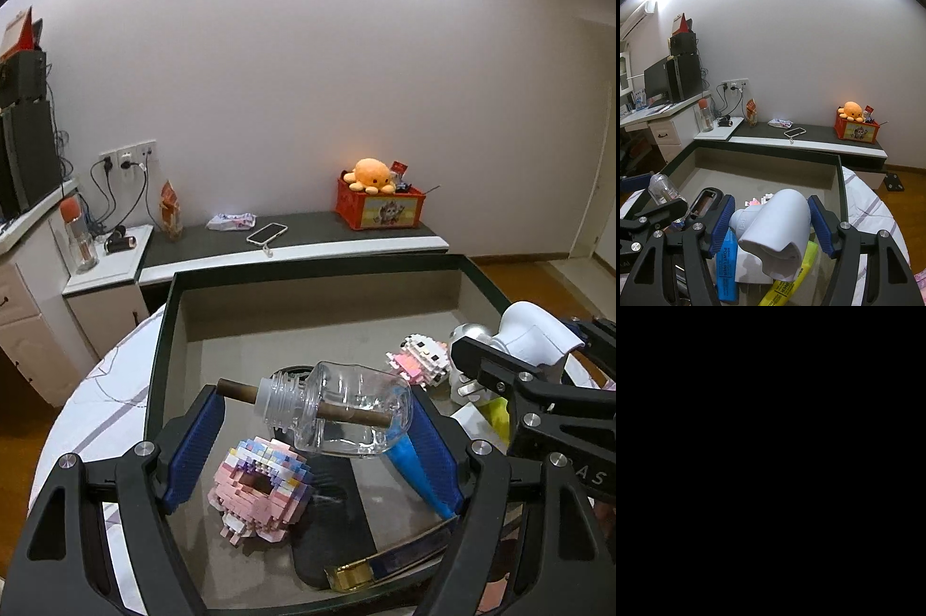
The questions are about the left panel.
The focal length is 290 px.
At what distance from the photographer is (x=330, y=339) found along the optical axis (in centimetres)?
24.8

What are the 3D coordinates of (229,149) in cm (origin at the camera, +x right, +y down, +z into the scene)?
(-29.8, -60.5, 96.7)

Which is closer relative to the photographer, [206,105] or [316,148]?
[206,105]

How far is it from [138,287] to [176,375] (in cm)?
77.0

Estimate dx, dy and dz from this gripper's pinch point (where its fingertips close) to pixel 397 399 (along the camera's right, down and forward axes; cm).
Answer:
(3.3, -0.3, -2.8)

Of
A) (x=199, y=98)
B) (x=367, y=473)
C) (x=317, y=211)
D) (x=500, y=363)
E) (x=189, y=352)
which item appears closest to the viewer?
(x=500, y=363)

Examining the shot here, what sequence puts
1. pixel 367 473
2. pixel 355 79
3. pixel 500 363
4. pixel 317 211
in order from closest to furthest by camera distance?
pixel 500 363, pixel 367 473, pixel 355 79, pixel 317 211

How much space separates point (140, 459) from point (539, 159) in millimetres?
2298

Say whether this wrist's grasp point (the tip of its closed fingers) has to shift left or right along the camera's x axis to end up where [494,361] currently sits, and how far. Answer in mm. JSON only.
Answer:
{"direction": "right", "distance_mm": 88}

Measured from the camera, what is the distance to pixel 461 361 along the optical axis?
13.3 centimetres

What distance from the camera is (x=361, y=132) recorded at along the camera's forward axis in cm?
105.0

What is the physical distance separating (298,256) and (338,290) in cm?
70.2

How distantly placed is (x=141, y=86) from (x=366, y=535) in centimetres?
124.6

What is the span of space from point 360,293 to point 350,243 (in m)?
0.799

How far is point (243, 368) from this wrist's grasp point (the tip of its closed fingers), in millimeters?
104

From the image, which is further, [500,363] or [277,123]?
[277,123]

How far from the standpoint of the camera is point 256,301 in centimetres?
24.5

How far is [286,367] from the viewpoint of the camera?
8.82 inches

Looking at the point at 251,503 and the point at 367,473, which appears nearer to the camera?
the point at 251,503

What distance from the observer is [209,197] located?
106.8cm

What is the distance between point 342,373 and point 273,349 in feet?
0.439

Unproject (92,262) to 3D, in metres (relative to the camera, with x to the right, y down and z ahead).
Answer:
(-0.748, -0.160, 0.806)

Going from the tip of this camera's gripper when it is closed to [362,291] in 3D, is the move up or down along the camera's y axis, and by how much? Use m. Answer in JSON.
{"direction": "up", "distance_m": 0.051}

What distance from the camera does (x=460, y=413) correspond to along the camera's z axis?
0.546 feet

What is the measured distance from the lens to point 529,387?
0.090 metres

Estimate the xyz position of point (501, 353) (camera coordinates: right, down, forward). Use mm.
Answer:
(93, 21, 117)

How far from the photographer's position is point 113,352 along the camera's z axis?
225mm
